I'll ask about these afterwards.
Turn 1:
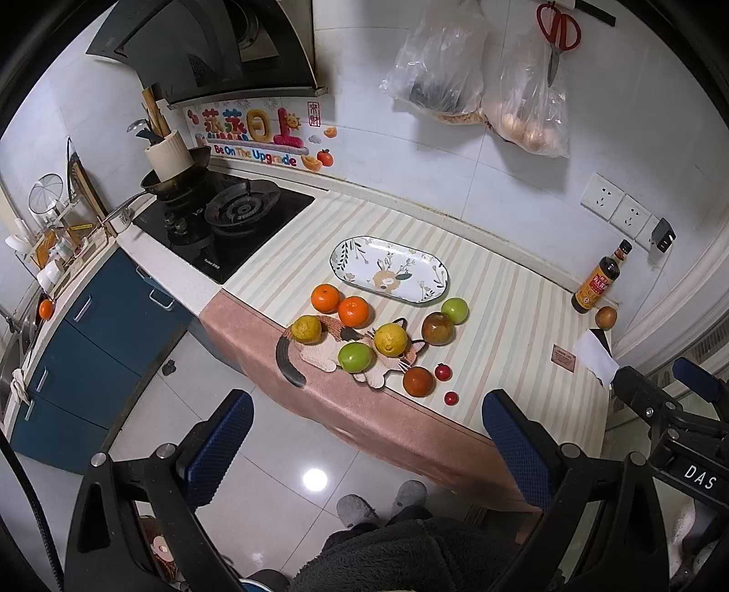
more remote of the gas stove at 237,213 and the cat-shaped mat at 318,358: gas stove
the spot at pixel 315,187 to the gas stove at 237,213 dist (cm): 26.9
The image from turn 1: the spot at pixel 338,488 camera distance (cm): 102.4
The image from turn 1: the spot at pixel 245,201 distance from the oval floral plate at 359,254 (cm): 44.0
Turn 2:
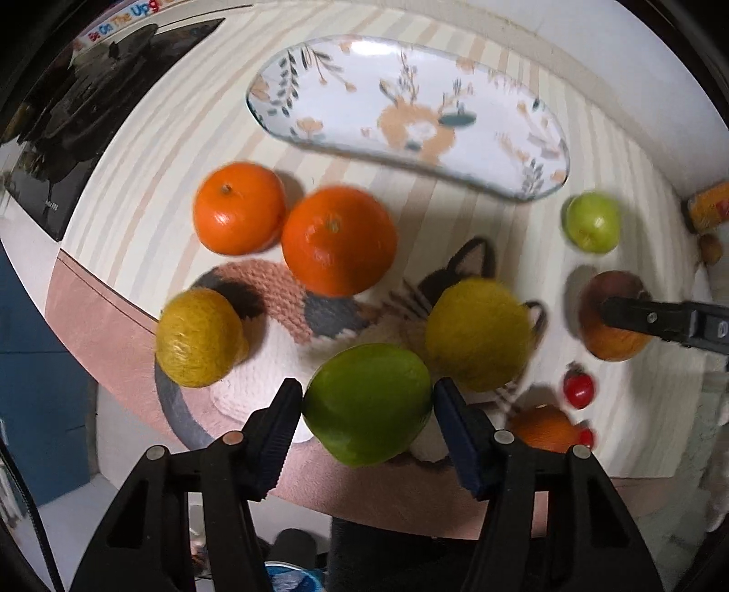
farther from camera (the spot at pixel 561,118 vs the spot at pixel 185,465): spot at pixel 561,118
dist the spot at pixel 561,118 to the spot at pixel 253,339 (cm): 40.4
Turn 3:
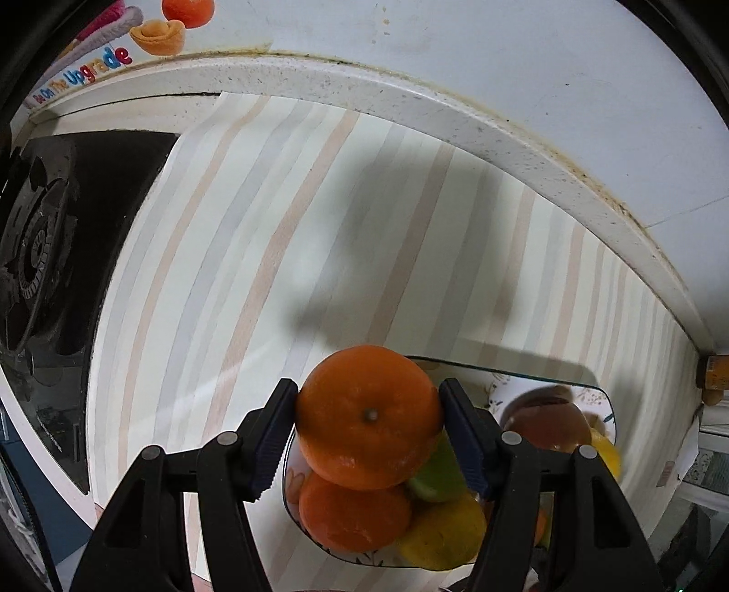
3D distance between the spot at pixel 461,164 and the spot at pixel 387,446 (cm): 20.5
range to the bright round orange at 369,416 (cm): 9.1
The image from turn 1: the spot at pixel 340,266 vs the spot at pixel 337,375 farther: spot at pixel 340,266
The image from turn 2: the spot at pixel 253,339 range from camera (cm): 19.0
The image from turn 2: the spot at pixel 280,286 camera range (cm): 19.3
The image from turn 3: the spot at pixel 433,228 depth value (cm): 18.6
